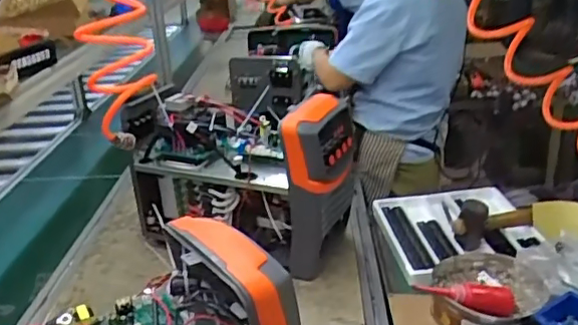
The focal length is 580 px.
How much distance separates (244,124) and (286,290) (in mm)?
708

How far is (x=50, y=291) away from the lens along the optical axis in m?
1.158

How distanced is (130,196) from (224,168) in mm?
397

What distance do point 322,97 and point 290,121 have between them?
0.568 feet

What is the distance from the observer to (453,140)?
2.322 m

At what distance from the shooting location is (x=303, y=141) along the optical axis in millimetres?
1078

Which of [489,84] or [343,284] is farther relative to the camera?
[489,84]

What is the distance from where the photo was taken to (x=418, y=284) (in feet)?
3.593

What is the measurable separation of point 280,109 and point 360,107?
0.234 metres

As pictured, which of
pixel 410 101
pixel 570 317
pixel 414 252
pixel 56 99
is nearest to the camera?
pixel 570 317

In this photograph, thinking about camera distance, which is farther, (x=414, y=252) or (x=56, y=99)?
(x=56, y=99)

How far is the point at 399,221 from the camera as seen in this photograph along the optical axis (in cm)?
133.7

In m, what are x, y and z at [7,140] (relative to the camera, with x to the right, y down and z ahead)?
(-0.955, -0.073, 1.963)

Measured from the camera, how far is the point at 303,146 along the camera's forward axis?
1077mm

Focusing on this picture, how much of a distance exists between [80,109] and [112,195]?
955mm

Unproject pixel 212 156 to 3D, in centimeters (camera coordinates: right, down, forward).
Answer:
(-16.3, -1.2, 122.6)

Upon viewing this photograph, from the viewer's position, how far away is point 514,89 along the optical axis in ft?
7.909

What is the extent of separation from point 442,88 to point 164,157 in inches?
33.15

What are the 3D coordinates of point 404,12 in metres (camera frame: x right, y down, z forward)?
(0.318, -0.412, 1.589)

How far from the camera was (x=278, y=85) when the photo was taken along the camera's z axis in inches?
63.95

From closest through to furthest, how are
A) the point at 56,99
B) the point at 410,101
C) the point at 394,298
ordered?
the point at 394,298
the point at 410,101
the point at 56,99

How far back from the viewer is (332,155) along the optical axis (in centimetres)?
113.2
